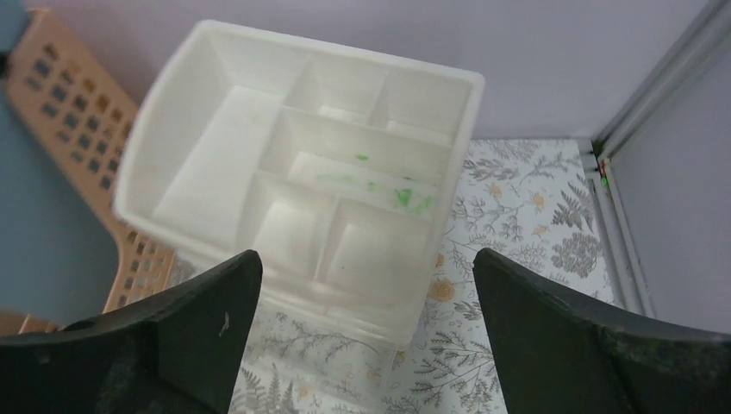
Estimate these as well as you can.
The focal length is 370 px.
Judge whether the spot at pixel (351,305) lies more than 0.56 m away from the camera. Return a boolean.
False
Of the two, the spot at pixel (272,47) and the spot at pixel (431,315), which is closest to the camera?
spot at pixel (272,47)
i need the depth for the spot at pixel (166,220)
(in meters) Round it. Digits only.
0.29
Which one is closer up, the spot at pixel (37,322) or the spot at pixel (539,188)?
spot at pixel (37,322)
